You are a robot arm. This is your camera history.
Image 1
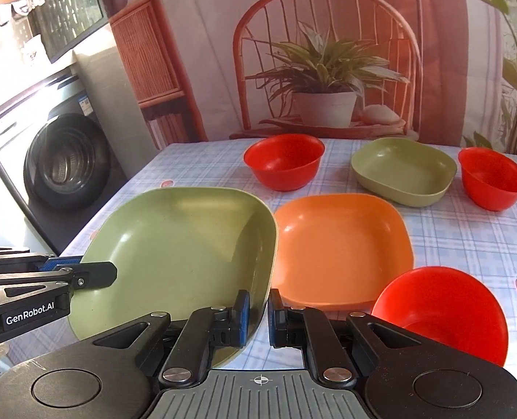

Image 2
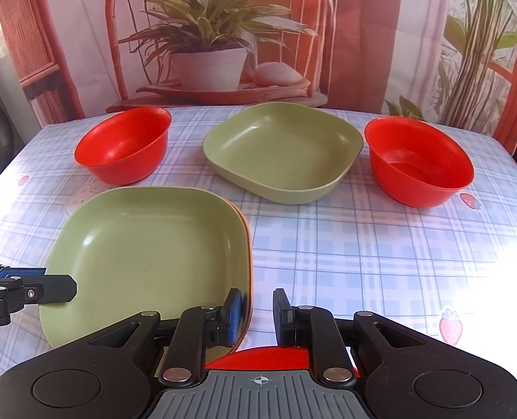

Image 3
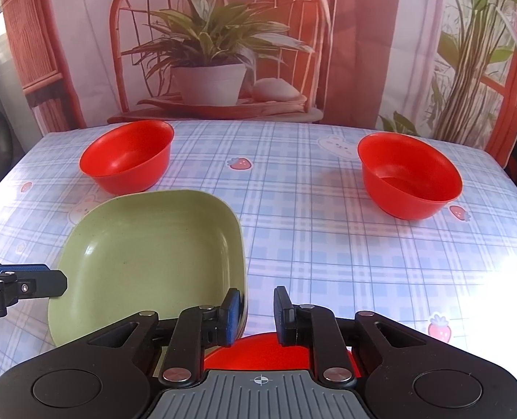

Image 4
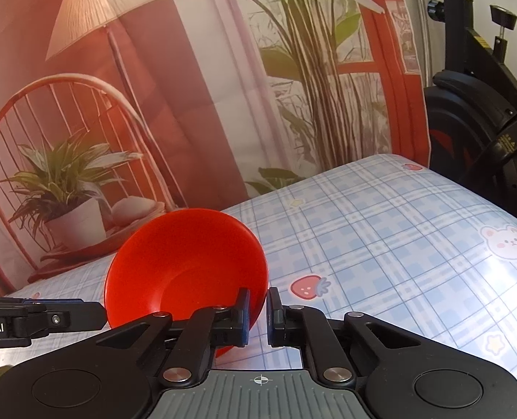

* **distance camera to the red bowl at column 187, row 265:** 19.6 cm
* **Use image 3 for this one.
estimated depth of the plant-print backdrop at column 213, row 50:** 43.3 cm
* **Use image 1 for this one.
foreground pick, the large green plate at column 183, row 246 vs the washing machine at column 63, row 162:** The large green plate
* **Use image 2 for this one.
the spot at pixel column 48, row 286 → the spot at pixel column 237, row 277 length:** 12.9 cm
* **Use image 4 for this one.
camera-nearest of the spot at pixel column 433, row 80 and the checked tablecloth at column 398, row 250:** The checked tablecloth at column 398, row 250
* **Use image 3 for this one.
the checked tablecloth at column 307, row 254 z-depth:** 23.6 cm
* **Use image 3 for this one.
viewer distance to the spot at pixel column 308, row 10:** 36.6 cm
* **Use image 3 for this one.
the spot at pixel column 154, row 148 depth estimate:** 32.5 cm
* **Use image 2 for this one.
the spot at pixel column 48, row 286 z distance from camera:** 13.5 cm
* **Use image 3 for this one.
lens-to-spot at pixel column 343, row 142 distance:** 36.8 cm
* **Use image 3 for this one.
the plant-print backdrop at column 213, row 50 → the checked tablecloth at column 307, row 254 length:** 40.5 cm
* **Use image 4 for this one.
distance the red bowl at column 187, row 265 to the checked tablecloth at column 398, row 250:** 17.4 cm
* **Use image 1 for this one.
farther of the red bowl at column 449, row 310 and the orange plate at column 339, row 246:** The orange plate
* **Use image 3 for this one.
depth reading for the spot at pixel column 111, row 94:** 50.6 cm
